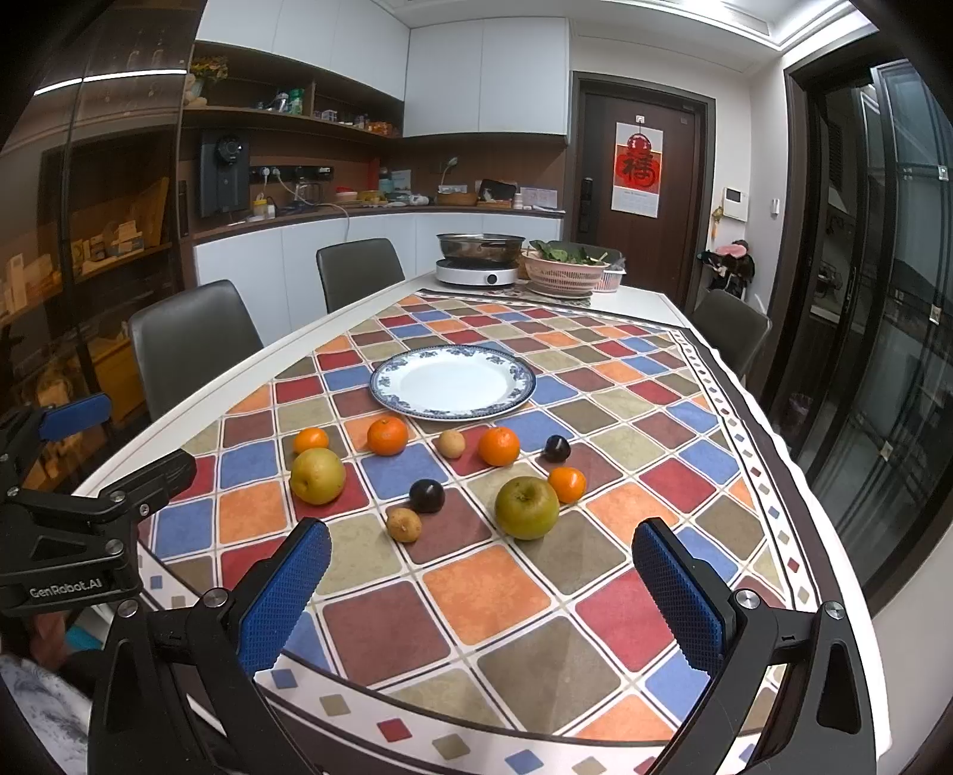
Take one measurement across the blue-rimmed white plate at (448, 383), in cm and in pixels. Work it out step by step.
True size ≈ 21.5 cm
Edges: (370, 383), (535, 383)
Size in pixels = 535 − 370 = 165 px
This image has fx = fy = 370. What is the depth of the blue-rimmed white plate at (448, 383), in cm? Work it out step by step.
Depth = focal length × true size ÷ size in pixels = 370 × 21.5 ÷ 165 = 48.2 cm
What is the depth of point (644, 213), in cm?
206.6
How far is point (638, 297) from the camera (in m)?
1.103
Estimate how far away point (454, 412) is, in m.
0.413
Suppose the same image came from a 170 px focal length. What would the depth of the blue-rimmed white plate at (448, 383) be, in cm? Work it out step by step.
Depth = focal length × true size ÷ size in pixels = 170 × 21.5 ÷ 165 = 22.2 cm
